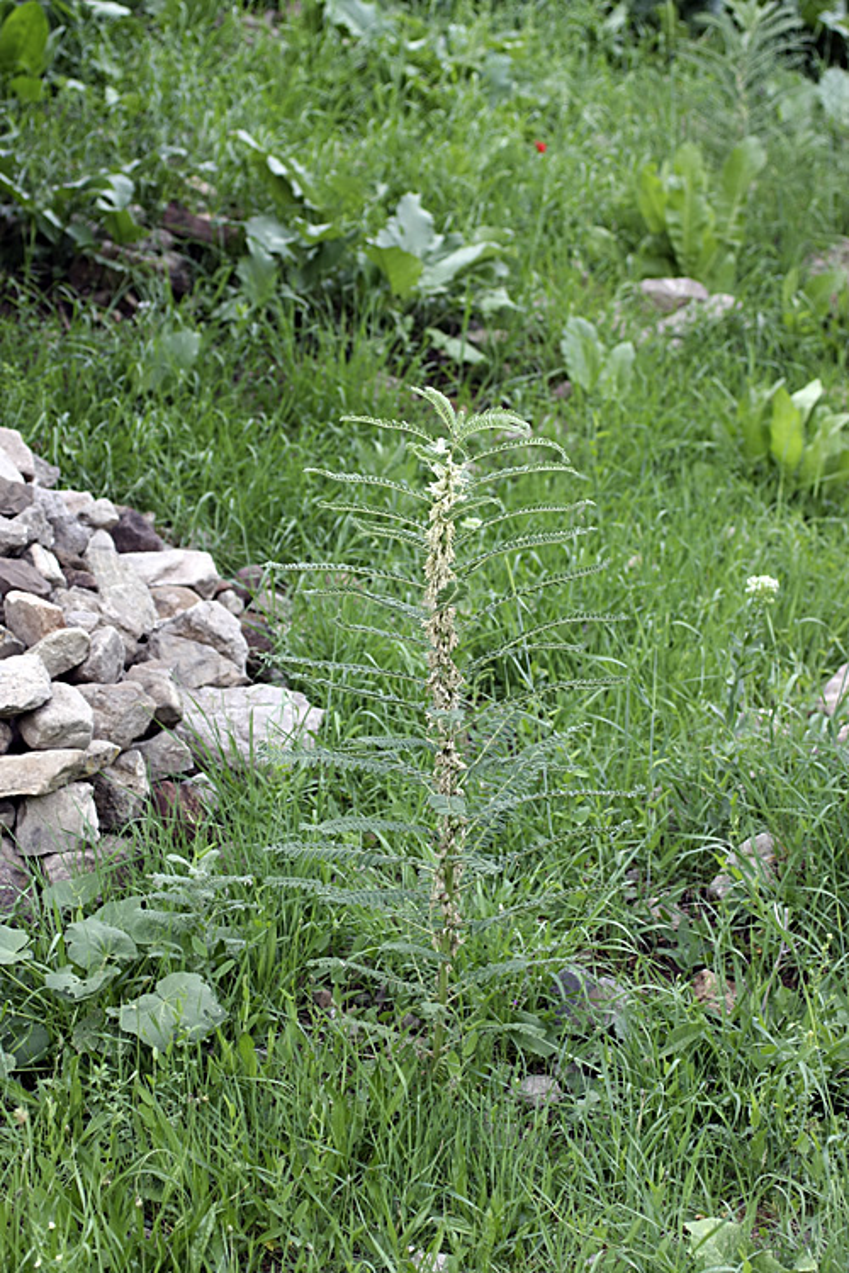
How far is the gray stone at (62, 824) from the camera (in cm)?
239.5
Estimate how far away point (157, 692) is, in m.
2.676
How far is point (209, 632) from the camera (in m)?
2.961
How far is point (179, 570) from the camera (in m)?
3.129
